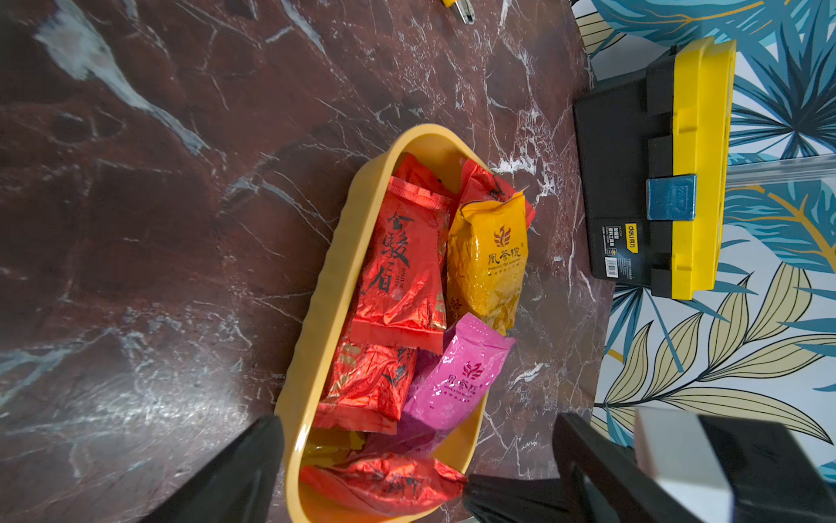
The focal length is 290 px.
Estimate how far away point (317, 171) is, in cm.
20.7
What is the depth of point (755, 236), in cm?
64.0
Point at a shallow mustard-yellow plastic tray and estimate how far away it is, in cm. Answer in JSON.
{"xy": [431, 142], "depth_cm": 20.3}
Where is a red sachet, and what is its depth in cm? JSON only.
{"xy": [402, 313], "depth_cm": 16.0}
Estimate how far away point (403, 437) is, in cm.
19.7
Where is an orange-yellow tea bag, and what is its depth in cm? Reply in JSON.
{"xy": [489, 236], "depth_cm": 18.3}
